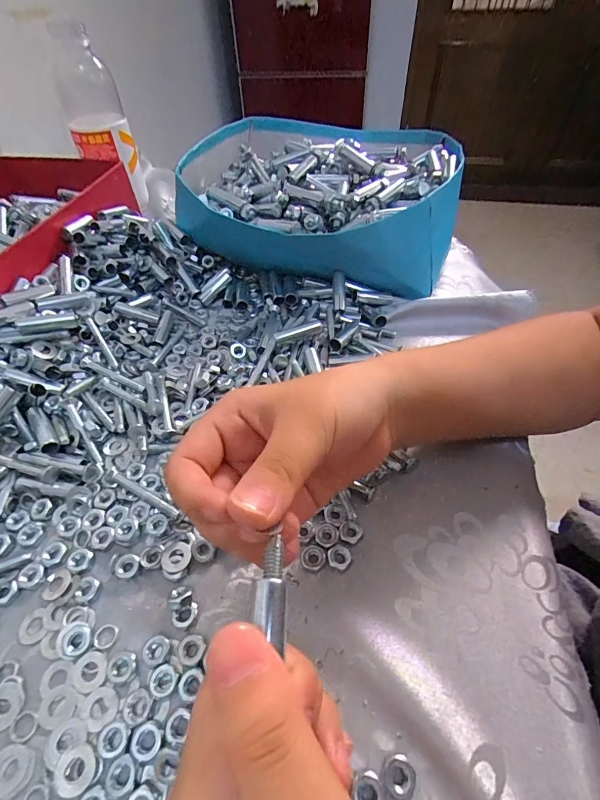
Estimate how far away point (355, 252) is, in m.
0.38
